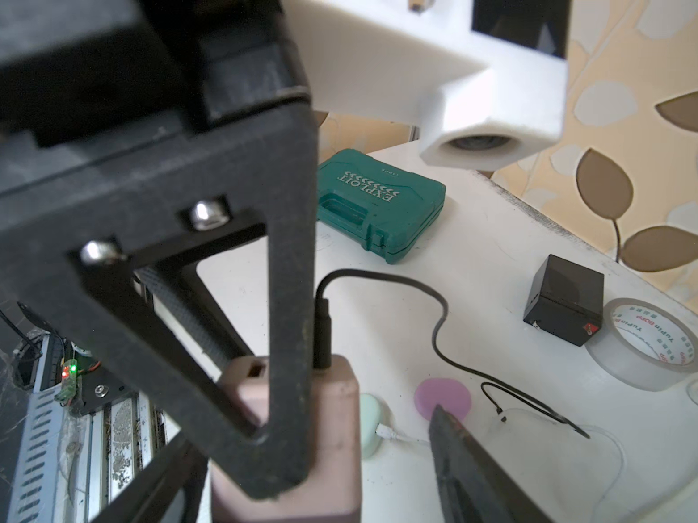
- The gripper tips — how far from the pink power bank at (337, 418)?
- 0.7 inches.
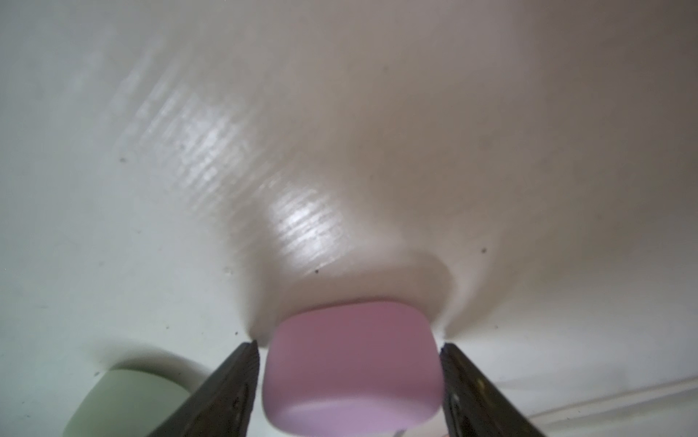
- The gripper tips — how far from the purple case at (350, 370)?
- 1.2 inches.
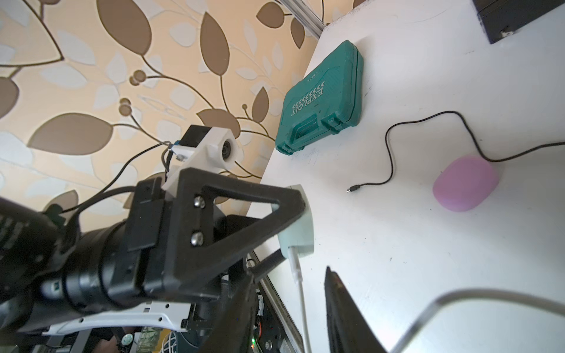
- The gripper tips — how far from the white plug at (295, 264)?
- 1.5 inches.
